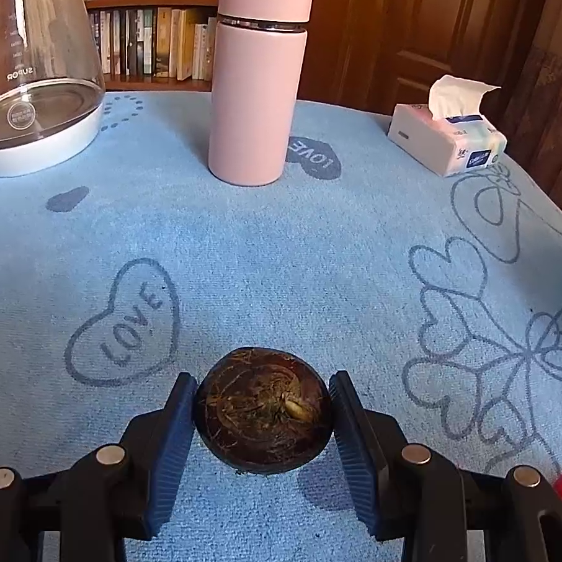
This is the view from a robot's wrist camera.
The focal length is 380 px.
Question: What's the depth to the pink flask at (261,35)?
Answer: The camera is 20.9 cm from the pink flask at (261,35).

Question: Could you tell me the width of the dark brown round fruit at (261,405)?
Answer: I'd say 4.2 cm.

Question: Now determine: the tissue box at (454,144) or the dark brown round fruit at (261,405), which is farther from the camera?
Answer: The tissue box is farther.

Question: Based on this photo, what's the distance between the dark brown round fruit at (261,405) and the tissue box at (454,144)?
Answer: It's about 34.6 cm.

